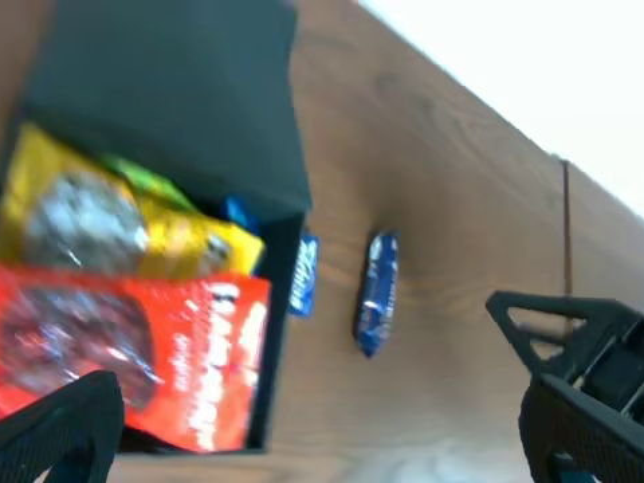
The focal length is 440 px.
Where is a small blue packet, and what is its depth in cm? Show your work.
Pixel: (383, 266)
Endpoints: (368, 356), (389, 232)
Size in pixels = sqrt((389 - 368)**2 + (356 - 232)**2) = 126 px
Physical size ~ 13.6 cm
Depth = focal length * physical size / size in pixels = 440 * 13.6 / 126 = 47.5 cm
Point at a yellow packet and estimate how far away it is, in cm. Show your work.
Pixel: (75, 223)
Endpoints: (5, 189), (253, 266)
Size in pixels = sqrt((253 - 5)**2 + (266 - 189)**2) = 260 px
Physical size ~ 15.9 cm
Depth = focal length * physical size / size in pixels = 440 * 15.9 / 260 = 26.9 cm
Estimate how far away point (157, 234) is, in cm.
28.2
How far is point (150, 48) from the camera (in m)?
0.317
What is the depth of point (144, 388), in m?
0.243
